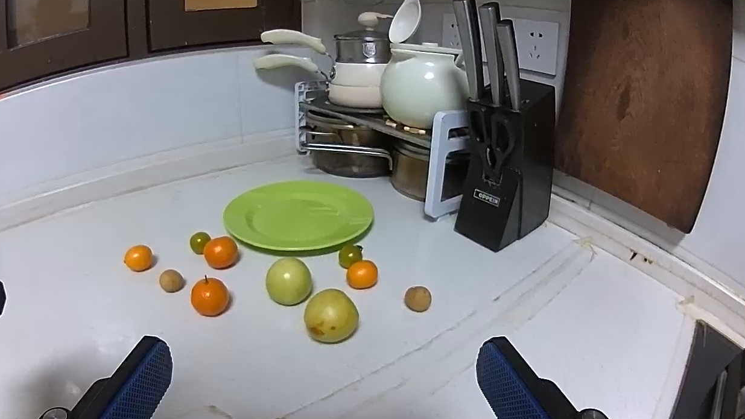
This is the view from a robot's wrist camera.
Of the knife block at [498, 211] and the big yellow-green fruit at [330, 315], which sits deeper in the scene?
the knife block
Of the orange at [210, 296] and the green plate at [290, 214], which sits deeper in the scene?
the green plate
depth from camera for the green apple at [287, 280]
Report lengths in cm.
37.3 cm
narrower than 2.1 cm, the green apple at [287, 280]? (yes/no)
no
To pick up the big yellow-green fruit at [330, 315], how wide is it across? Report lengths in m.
0.048 m
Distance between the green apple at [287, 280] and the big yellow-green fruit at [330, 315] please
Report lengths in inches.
2.8 in
